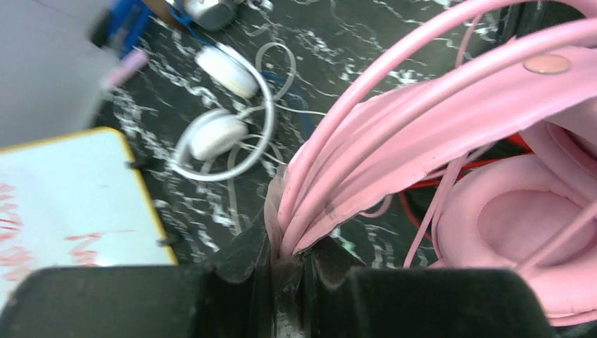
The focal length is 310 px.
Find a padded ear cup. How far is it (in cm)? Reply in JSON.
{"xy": [220, 66], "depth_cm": 40.5}
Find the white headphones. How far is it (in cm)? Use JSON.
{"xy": [216, 130], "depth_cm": 42.4}
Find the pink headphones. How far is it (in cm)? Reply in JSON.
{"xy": [512, 218], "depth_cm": 19.0}
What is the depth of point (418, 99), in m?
0.088
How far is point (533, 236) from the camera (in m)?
0.183
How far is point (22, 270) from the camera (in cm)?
43.6
